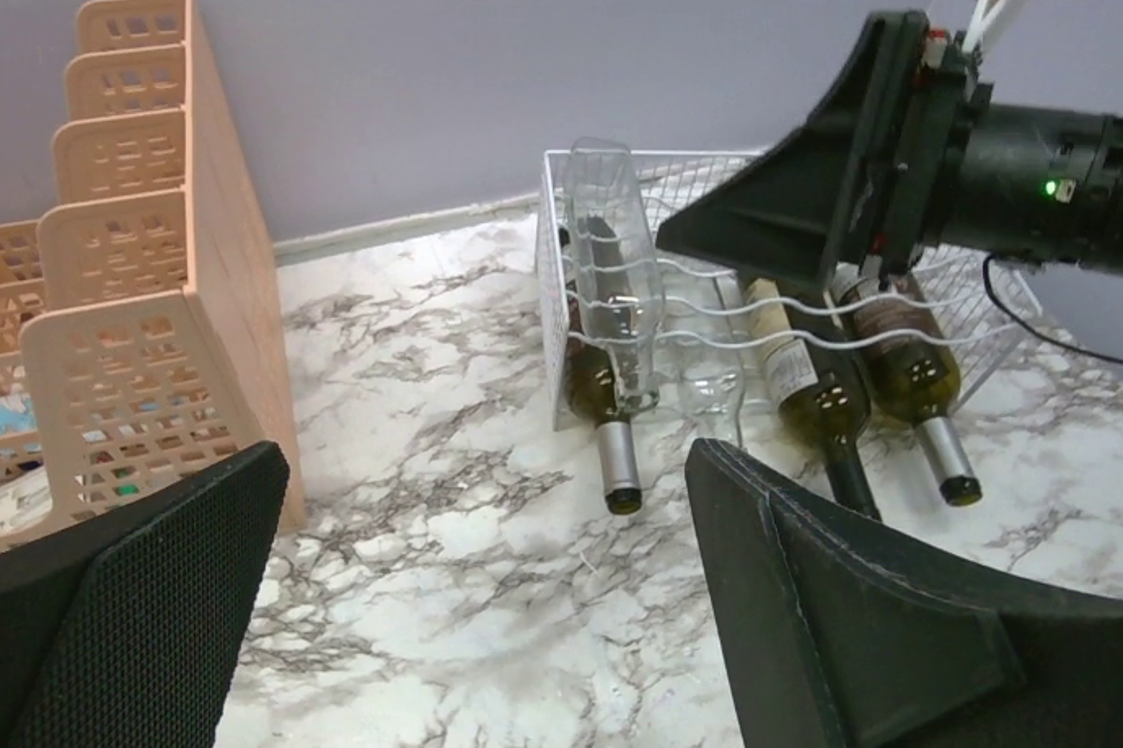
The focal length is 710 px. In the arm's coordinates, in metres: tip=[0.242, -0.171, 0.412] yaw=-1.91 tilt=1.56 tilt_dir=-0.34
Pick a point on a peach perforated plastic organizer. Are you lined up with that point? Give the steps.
Peach perforated plastic organizer: pixel (98, 312)
Going straight down, the gripper lands: below the image
Gap right in the image ≈ -0.190 m
Gap up in the image ≈ 0.156 m
Image right, in the arm's axes = (cos(yaw), sin(yaw)) = (cos(-1.91), sin(-1.91)) = (-0.333, -0.943)
Image up, in the arm's axes = (-sin(yaw), cos(yaw)) = (0.943, -0.333)
Move = gap right · image right + gap up · image up = -0.190 · (-0.333, -0.943) + 0.156 · (0.943, -0.333) = (0.210, 0.127) m
Target = tip + move = (0.242, -0.171) + (0.210, 0.127) = (0.452, -0.044) m
Distance to move = √(0.210² + 0.127²) = 0.245 m
Lined up (within 0.02 m)? 0.245 ≥ 0.02, so no
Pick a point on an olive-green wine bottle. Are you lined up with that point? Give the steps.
Olive-green wine bottle: pixel (592, 398)
Going straight down, the gripper lands: below the image
Gap right in the image ≈ 0.086 m
Gap up in the image ≈ 0.262 m
Image right, in the arm's axes = (cos(yaw), sin(yaw)) = (cos(-1.91), sin(-1.91)) = (-0.333, -0.943)
Image up, in the arm's axes = (-sin(yaw), cos(yaw)) = (0.943, -0.333)
Move = gap right · image right + gap up · image up = 0.086 · (-0.333, -0.943) + 0.262 · (0.943, -0.333) = (0.218, -0.168) m
Target = tip + move = (0.242, -0.171) + (0.218, -0.168) = (0.460, -0.339) m
Distance to move = √(0.218² + (-0.168)²) = 0.275 m
Lined up (within 0.02 m)? 0.275 ≥ 0.02, so no
